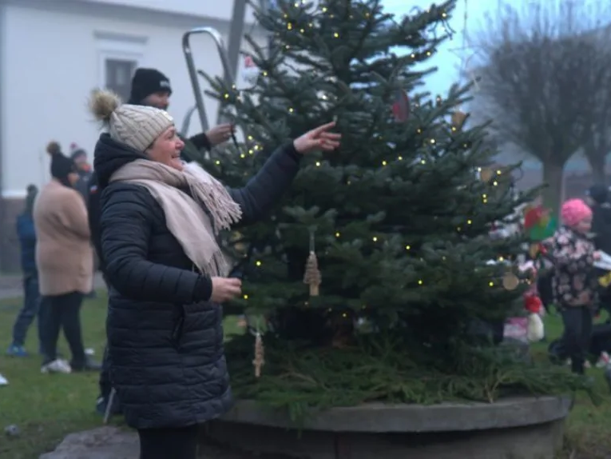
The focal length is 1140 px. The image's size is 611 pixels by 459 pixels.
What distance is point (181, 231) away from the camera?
4.16 m

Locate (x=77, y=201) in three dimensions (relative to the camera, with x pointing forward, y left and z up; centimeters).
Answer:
(1029, 206, 26)

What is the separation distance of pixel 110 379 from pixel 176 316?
412 millimetres

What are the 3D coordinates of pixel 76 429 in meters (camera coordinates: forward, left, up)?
(7.22, 1.45, -1.27)

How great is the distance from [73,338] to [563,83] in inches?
685

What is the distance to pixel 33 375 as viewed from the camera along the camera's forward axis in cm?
998

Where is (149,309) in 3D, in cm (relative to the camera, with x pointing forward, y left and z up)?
(413, 56, -29)

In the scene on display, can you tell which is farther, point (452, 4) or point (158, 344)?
point (452, 4)

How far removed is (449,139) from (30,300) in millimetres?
6503

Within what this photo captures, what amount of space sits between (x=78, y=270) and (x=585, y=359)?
4.52m

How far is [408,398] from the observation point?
560 cm

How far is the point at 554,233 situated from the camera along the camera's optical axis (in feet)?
32.3

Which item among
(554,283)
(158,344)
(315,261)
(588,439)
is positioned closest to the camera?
(158,344)

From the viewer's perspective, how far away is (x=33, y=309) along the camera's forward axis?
1144 centimetres

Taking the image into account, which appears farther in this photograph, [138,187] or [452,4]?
[452,4]

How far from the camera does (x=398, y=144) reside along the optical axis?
6.08 m

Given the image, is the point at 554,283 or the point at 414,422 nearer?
the point at 414,422

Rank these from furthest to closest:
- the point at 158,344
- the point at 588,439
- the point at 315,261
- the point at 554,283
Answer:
the point at 554,283 → the point at 588,439 → the point at 315,261 → the point at 158,344

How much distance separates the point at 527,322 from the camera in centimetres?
1027

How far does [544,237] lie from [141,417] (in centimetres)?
407

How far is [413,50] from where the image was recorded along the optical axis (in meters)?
6.32

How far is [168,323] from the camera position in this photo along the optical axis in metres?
4.13

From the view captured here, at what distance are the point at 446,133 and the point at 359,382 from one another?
1451 mm
